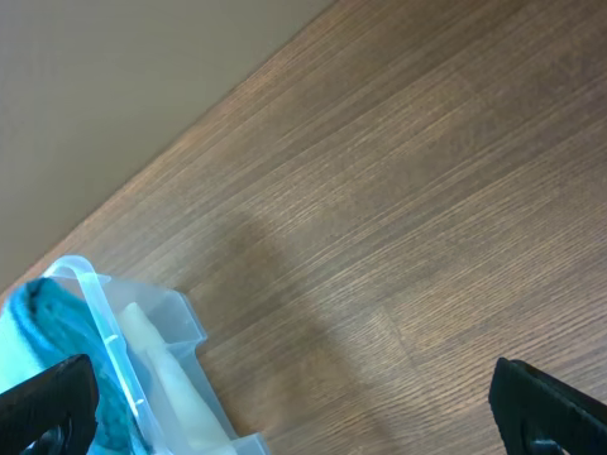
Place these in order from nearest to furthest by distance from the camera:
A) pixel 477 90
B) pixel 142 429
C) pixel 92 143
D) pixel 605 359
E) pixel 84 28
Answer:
pixel 142 429
pixel 605 359
pixel 84 28
pixel 477 90
pixel 92 143

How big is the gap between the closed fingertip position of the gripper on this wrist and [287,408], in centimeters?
30.4

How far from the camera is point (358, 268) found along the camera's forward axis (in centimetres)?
36.9

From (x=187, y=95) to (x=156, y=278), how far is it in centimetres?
20.3

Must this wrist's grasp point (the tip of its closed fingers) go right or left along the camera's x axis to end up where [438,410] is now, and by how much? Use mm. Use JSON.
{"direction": "right", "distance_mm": 107}

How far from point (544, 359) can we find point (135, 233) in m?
0.424

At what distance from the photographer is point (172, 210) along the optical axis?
18.26 inches

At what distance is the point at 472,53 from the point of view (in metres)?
0.365

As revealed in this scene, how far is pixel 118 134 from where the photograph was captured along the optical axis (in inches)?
17.02

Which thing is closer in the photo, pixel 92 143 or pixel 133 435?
pixel 133 435

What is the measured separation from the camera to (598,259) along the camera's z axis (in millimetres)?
301

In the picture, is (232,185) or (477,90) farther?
(232,185)

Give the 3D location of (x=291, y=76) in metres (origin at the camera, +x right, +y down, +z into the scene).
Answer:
(-0.013, -0.161, 0.435)

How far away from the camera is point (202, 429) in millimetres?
313

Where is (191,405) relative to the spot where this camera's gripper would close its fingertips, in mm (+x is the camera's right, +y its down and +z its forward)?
(-85, 101, 218)

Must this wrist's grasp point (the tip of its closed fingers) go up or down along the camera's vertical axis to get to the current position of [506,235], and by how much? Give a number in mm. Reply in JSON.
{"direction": "up", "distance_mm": 28}

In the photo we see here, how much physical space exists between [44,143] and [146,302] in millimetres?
190

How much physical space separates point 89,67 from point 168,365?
26.2cm

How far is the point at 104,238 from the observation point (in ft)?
1.627

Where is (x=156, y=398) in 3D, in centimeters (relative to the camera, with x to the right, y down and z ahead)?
(-10.2, 11.9, 28.3)

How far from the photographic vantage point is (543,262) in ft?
1.032

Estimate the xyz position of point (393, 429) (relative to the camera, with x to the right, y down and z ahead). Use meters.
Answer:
(0.074, 0.164, 0.333)

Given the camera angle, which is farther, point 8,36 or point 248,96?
point 248,96

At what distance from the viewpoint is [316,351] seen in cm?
37.0

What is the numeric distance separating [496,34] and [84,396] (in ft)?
1.332

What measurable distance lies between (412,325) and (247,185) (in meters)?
0.216

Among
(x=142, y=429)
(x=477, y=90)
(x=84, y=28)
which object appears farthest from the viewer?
(x=477, y=90)
